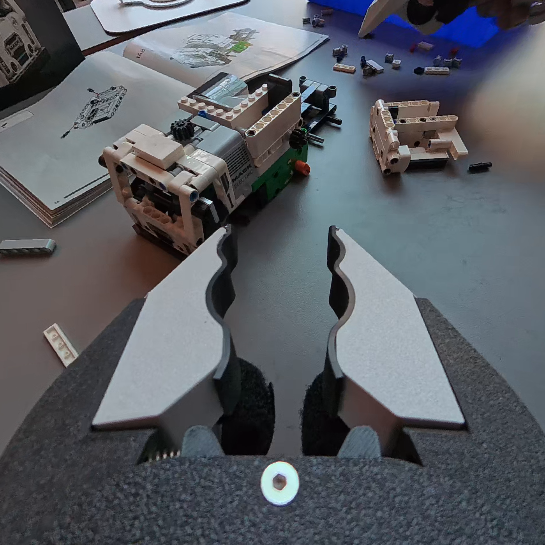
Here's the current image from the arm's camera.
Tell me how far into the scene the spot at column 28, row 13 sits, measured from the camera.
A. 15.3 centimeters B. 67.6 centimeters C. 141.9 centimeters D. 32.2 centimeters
D
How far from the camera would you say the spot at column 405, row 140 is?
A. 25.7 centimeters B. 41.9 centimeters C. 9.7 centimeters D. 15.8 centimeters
A
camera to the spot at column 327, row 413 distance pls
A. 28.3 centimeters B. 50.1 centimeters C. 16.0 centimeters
C
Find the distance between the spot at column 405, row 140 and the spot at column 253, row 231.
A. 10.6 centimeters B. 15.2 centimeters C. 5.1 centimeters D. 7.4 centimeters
B
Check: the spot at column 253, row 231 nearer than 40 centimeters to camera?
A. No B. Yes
B
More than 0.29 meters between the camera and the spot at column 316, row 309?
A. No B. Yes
A
